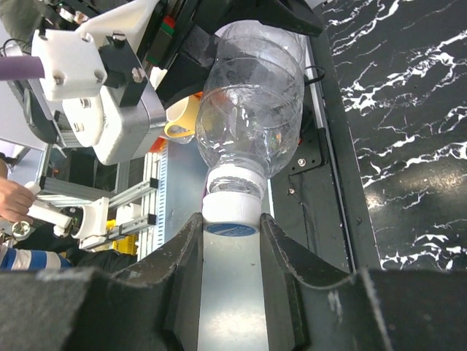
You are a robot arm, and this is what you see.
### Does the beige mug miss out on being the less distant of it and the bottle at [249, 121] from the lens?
yes

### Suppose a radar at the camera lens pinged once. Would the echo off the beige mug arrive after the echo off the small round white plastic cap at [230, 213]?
yes

